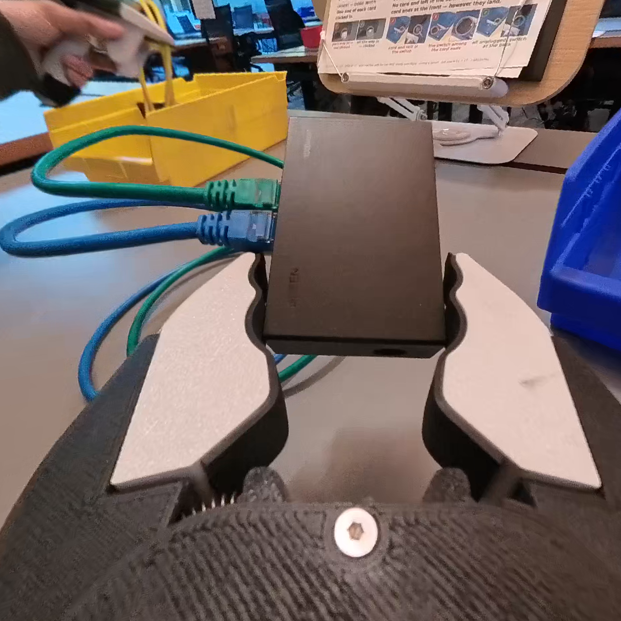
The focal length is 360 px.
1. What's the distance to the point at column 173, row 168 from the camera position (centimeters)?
46.9 centimeters.
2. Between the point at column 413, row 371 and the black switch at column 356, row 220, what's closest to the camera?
The black switch at column 356, row 220.
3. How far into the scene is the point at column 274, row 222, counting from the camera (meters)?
0.124 meters.
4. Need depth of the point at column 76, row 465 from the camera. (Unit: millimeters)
70 millimeters.
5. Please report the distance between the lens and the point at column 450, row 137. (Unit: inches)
19.4 inches.
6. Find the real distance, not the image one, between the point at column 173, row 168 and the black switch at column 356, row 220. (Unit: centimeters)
42.9 centimeters.
